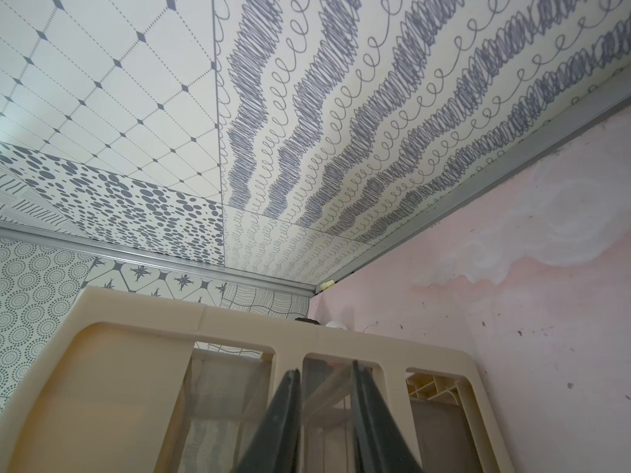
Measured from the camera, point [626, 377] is 13.4 cm away.
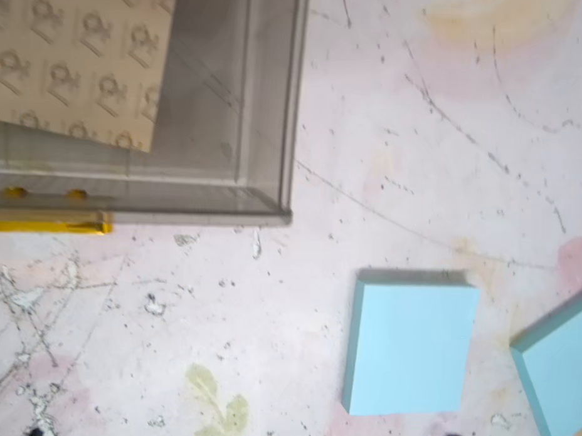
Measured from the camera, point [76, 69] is 17.2 cm away.
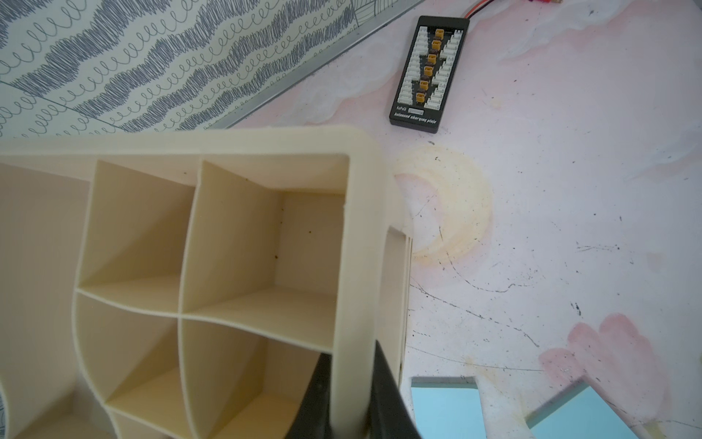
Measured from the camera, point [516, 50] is 32.0 cm away.
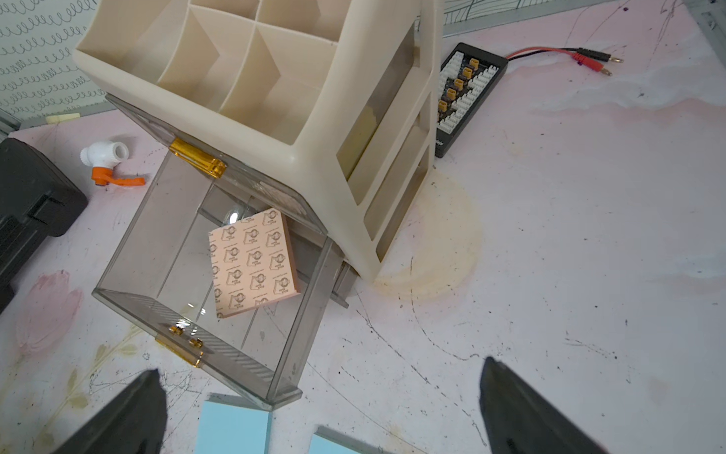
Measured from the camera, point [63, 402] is 38.1 cm away.
